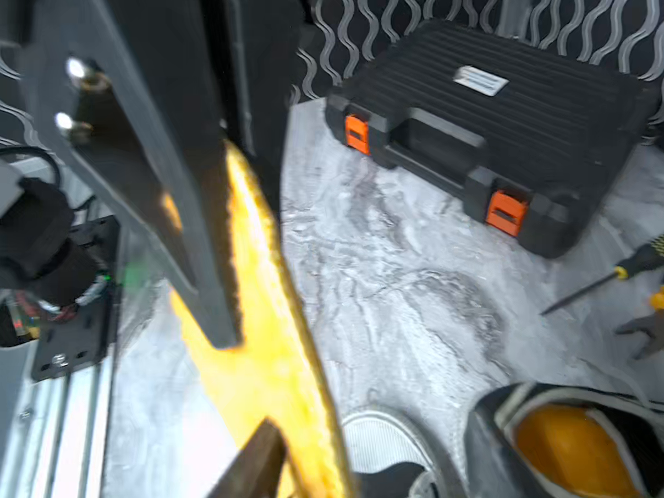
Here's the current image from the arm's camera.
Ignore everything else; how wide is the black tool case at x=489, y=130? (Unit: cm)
That'd be about 36.6 centimeters.
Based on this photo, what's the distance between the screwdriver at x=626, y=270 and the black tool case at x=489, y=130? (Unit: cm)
20.9 centimeters or so.
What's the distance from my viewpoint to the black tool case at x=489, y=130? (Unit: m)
Around 0.452 meters.
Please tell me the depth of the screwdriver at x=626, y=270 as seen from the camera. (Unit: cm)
39.6 centimeters, roughly.
